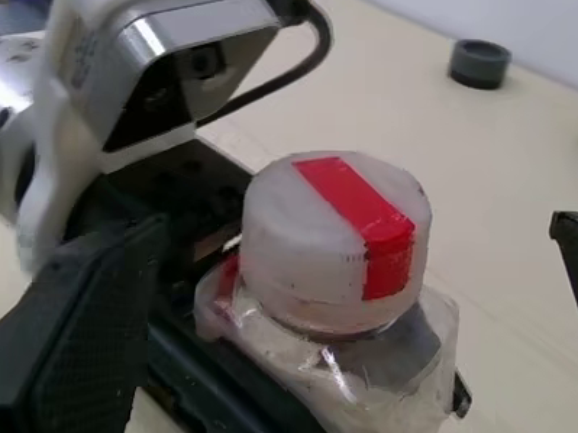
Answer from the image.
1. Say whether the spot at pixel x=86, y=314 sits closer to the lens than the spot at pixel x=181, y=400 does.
Yes
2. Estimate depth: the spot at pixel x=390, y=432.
11.2cm
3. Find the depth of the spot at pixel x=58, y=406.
6.4cm
